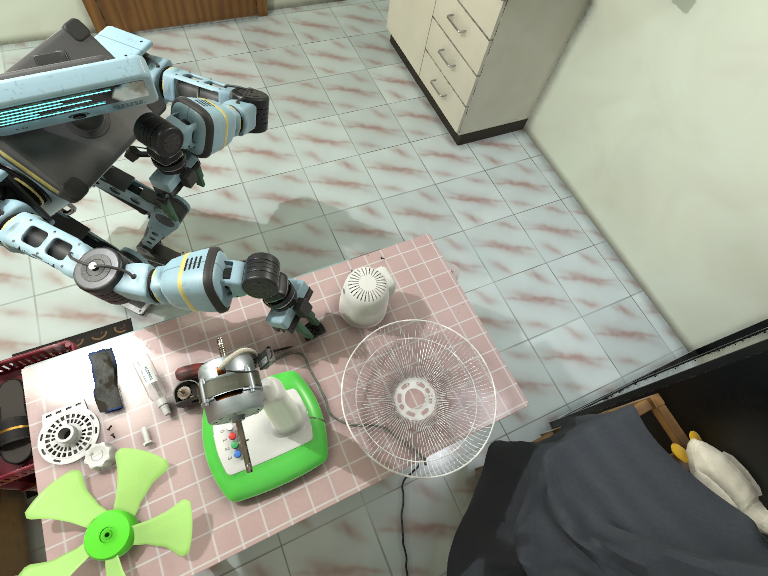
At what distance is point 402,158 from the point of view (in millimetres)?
2276

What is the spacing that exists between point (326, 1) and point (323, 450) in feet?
9.444

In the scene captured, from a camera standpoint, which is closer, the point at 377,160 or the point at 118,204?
the point at 118,204

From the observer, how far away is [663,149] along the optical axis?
1.781 m

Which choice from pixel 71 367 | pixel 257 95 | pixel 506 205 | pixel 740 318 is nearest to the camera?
pixel 71 367

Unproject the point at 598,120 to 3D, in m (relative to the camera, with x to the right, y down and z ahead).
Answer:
(0.993, -0.775, 2.019)

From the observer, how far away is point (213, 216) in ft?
6.472

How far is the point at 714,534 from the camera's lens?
0.885 metres

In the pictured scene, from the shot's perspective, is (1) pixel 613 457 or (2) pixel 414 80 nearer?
(1) pixel 613 457

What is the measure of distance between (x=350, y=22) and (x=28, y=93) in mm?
2460

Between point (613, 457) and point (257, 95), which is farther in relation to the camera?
point (257, 95)

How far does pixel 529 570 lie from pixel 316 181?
1766 mm

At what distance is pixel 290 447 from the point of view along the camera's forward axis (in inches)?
34.85

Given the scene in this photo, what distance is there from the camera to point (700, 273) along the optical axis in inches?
70.96

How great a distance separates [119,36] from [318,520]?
60.94 inches

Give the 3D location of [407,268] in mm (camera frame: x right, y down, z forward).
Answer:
(63, -52, 1163)

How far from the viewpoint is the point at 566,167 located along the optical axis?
228.7 centimetres

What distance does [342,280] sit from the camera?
112.2 cm

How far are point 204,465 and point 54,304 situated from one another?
126.1cm

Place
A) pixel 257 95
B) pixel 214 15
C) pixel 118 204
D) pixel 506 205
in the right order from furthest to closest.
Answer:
pixel 214 15, pixel 506 205, pixel 118 204, pixel 257 95

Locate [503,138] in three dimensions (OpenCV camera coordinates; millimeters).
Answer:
(668, -836, 2440)

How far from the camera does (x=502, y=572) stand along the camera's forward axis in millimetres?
1088

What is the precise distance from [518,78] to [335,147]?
95.3 centimetres
